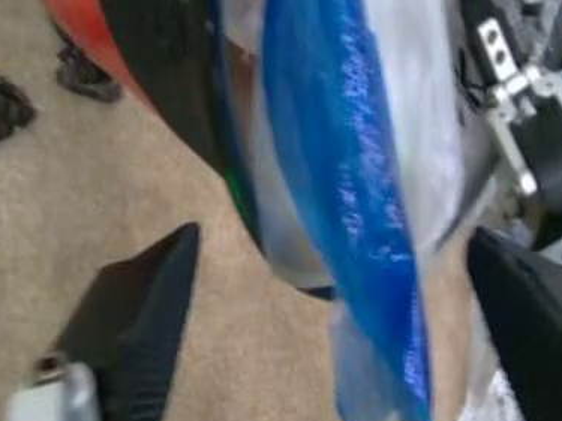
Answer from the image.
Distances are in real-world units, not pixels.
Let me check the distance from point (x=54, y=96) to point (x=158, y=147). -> 105mm.
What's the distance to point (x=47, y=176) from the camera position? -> 448mm.
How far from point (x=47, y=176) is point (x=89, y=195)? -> 38mm.
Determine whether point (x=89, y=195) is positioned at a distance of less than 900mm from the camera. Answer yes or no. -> Yes.
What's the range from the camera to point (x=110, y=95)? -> 503mm.
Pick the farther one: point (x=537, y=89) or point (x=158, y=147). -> Point (x=158, y=147).
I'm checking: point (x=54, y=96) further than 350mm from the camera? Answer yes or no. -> Yes.
